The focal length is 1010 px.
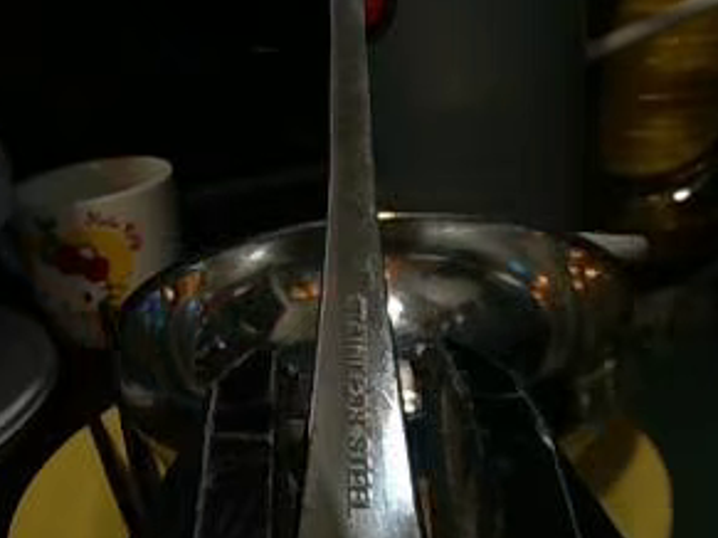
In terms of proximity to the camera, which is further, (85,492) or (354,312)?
(85,492)

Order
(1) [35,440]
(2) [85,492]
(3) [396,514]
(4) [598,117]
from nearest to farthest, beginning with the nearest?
1. (3) [396,514]
2. (2) [85,492]
3. (1) [35,440]
4. (4) [598,117]

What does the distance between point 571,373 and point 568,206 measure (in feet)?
0.72

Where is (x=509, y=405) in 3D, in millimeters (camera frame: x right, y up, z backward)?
(14, -12, -93)

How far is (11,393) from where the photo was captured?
0.45 meters

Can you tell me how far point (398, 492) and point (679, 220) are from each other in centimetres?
52.8

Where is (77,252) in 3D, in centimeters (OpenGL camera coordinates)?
(-14.1, 0.8, -49.3)

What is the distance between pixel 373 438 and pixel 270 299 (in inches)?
11.06

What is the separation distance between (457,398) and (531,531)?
1.9 cm

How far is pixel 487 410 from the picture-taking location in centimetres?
9.1

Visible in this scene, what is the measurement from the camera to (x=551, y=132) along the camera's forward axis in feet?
1.60

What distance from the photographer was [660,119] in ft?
1.84

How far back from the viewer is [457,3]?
0.45 m

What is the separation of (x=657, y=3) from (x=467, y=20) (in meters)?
0.13

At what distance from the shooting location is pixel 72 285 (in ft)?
1.65

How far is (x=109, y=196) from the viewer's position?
48.7 centimetres

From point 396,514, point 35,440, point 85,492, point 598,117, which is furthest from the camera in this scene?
point 598,117

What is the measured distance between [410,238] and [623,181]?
233mm

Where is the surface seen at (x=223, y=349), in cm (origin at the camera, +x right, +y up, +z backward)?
(-4.7, -2.8, -34.7)

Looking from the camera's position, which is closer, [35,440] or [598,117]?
[35,440]

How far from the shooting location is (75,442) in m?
0.39

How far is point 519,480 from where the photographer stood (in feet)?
0.27
